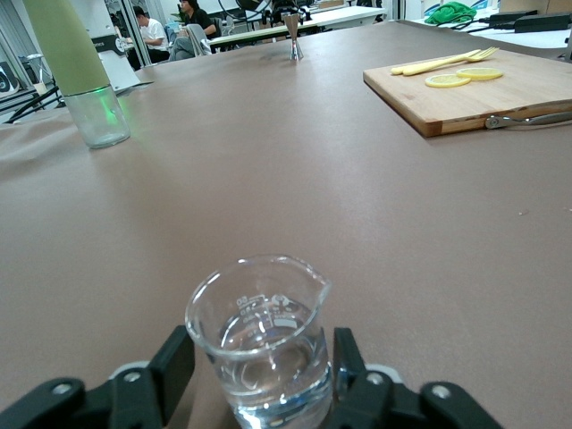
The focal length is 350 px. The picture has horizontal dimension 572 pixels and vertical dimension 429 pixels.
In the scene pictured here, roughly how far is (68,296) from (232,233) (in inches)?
4.70

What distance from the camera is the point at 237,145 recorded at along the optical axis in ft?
1.455

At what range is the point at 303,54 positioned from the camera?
106.4cm

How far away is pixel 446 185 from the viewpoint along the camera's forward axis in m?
0.274

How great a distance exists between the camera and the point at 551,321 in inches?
6.20

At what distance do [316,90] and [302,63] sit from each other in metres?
0.347

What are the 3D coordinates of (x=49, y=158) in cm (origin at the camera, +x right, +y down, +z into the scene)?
(-37.4, -9.0, 53.8)

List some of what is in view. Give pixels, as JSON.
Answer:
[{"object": "glass cup", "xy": [260, 343]}]

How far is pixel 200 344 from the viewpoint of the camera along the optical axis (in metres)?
0.107

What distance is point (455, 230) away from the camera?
0.226m

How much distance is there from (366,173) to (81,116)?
0.451m

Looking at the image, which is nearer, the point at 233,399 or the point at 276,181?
the point at 233,399

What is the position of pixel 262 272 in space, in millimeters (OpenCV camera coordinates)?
(-11, 24, 145)

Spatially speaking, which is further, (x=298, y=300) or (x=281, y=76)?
(x=281, y=76)

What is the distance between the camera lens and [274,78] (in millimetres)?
803

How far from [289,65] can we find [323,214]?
2.529 feet

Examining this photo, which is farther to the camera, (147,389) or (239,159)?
(239,159)

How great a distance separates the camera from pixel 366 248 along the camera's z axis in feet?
0.736
